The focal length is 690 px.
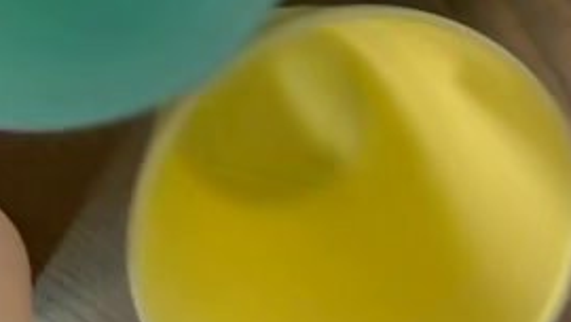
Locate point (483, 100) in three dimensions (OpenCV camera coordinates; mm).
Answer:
(35, -11, 130)

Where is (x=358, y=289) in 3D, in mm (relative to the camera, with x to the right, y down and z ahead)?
(17, 30, 168)

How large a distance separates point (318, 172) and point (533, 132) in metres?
0.083

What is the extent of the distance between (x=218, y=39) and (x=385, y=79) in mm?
88

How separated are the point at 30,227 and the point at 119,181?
28 millimetres

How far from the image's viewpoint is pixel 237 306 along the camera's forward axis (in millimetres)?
150

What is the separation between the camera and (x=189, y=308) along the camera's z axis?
0.130 meters

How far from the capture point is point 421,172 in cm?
17.6

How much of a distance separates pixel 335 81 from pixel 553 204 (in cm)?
7.5

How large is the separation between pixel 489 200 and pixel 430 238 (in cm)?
2.1

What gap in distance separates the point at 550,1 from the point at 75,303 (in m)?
0.160

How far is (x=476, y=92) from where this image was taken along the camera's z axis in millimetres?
128

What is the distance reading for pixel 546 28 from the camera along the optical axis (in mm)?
201

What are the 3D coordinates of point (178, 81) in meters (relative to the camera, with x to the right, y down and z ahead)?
(-0.016, -0.012, 0.101)

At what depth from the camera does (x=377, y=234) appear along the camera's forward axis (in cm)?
18.0

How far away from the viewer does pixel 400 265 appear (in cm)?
16.9

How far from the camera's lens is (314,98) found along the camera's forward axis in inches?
7.50

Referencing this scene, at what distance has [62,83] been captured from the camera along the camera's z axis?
10.5cm
